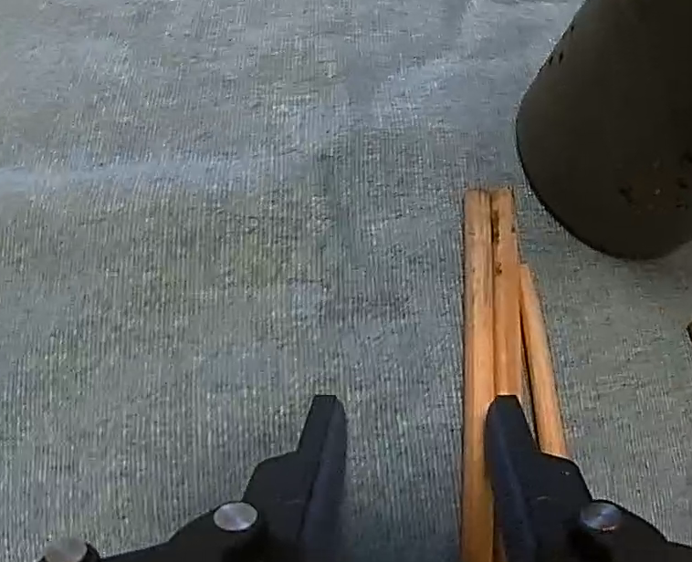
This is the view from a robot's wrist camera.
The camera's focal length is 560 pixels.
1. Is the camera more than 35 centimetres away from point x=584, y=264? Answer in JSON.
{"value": false}
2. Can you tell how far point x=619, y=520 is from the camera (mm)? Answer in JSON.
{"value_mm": 71}
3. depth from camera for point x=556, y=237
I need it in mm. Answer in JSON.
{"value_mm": 156}
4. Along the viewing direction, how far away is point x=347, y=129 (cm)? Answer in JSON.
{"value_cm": 16.0}
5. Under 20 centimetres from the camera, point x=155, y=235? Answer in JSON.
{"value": true}
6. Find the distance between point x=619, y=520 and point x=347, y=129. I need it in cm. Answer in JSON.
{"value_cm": 12.7}
